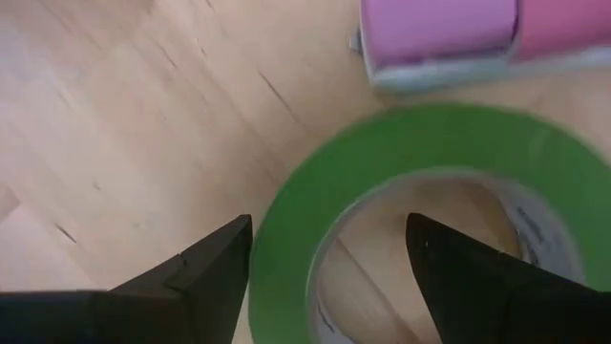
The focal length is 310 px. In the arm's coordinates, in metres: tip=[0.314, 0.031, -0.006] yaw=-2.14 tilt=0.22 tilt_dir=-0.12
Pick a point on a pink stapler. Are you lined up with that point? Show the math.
Pink stapler: at (433, 43)
Going straight down, the gripper lands at: (333, 226)
Gap right in the picture: about 0.020 m
Gap up in the picture: about 0.053 m
Picture right, in the arm's axes = (cos(yaw), sin(yaw)) = (cos(-2.14), sin(-2.14)) = (-0.539, -0.842)
Picture up, in the arm's axes = (-sin(yaw), cos(yaw)) = (0.842, -0.539)
Move = gap right * picture right + gap up * picture up = 0.020 * (-0.539, -0.842) + 0.053 * (0.842, -0.539) = (0.034, -0.045) m
New position = tip + move = (0.314, 0.031) + (0.034, -0.045) = (0.348, -0.014) m
Distance to move = sqrt(0.034^2 + (-0.045)^2) = 0.056 m
Lined up (within 0.02 m)? 0.056 >= 0.02, so no
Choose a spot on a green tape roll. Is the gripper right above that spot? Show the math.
Green tape roll: at (491, 139)
Going straight down, the gripper lands at: (333, 226)
Gap right in the picture: about 0.044 m
Gap up in the picture: about 0.032 m
Picture right, in the arm's axes = (cos(yaw), sin(yaw)) = (cos(-2.14), sin(-2.14)) = (-0.539, -0.842)
Picture up, in the arm's axes = (-sin(yaw), cos(yaw)) = (0.842, -0.539)
Move = gap right * picture right + gap up * picture up = 0.044 * (-0.539, -0.842) + 0.032 * (0.842, -0.539) = (0.003, -0.054) m
New position = tip + move = (0.314, 0.031) + (0.003, -0.054) = (0.317, -0.023) m
Distance to move = sqrt(0.003^2 + (-0.054)^2) = 0.054 m
Lined up (within 0.02 m)? 0.054 >= 0.02, so no
